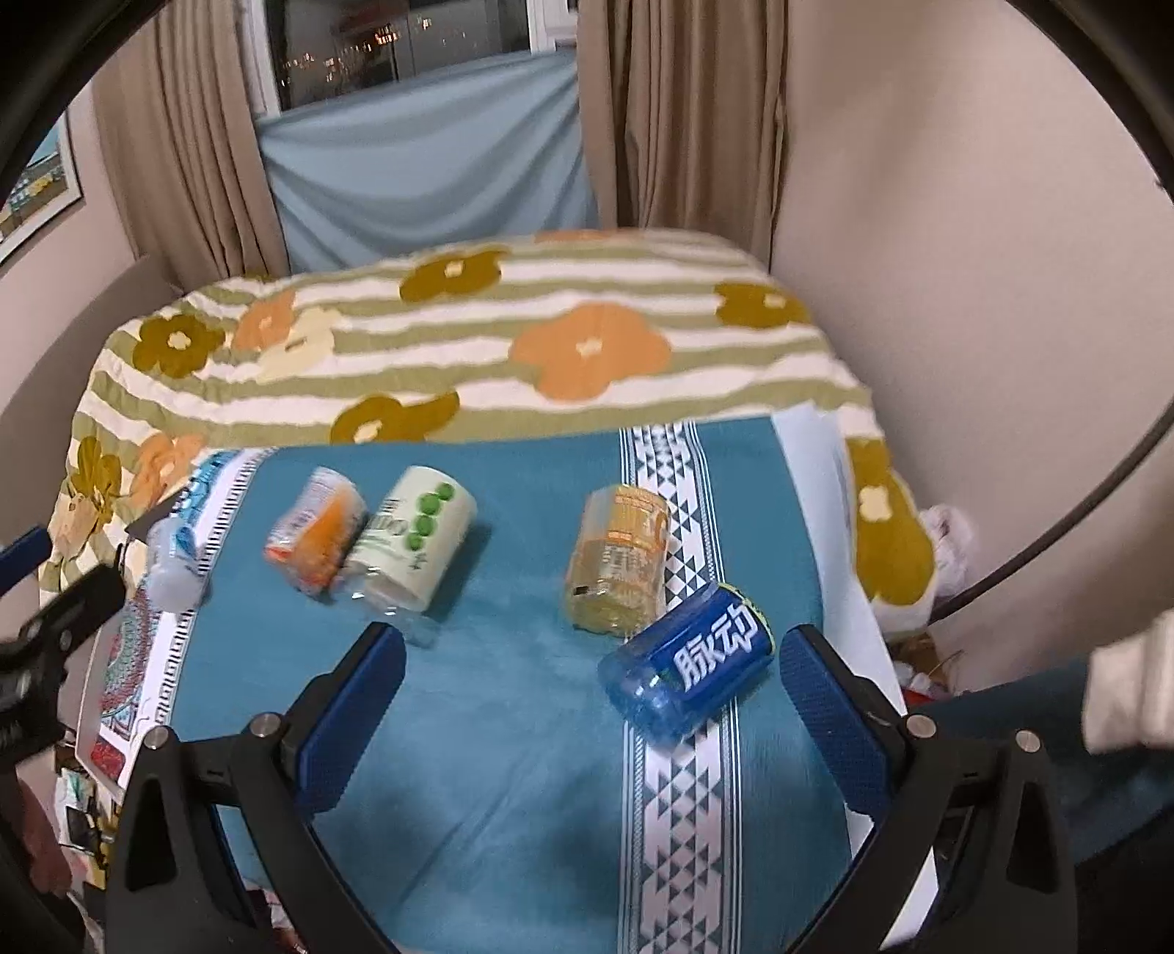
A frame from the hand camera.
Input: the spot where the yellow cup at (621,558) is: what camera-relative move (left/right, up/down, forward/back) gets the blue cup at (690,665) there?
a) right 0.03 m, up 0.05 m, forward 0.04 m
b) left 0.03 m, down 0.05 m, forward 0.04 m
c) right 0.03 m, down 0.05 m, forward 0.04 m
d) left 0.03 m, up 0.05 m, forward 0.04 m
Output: d
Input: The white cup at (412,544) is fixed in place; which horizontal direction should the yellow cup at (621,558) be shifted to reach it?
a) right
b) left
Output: b
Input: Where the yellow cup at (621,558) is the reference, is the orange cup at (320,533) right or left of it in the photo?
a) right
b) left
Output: b
